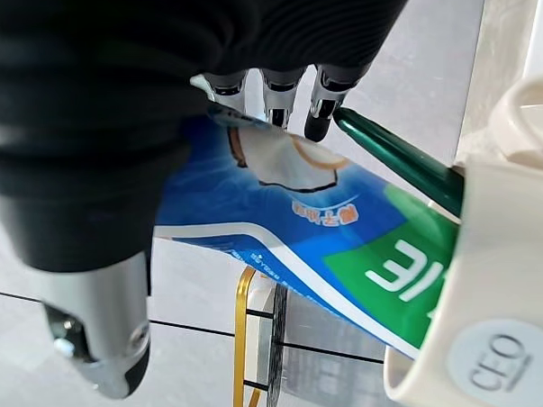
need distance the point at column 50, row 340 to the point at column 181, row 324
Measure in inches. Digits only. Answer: 11.5
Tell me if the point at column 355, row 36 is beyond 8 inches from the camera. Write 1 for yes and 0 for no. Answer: 0
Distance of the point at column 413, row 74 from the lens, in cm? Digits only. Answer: 35.3
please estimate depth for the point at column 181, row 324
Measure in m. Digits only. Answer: 0.478
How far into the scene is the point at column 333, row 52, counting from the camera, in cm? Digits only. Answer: 8.7
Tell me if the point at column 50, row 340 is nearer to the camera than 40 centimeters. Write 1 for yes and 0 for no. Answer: 0
